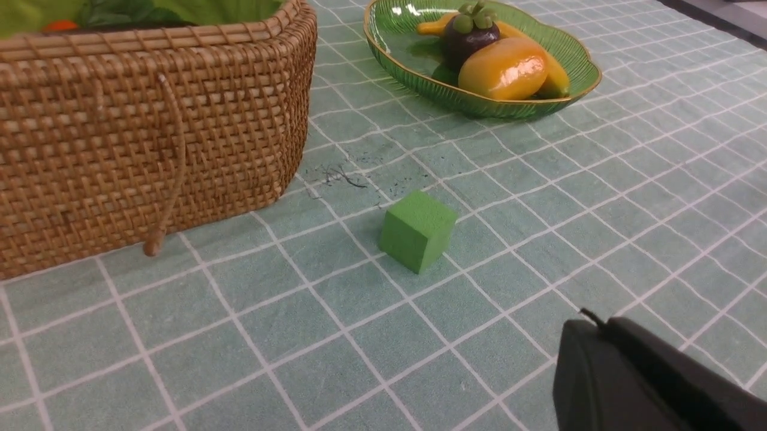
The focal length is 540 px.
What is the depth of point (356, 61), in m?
0.561
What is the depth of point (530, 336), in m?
0.330
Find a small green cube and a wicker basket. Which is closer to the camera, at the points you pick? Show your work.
Small green cube: at (417, 230), depth ≈ 33.5 cm
Wicker basket: at (120, 131), depth ≈ 27.7 cm
Compare the depths: 27.7 < 33.5
Closer to the camera: wicker basket
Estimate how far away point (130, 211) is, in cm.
31.0
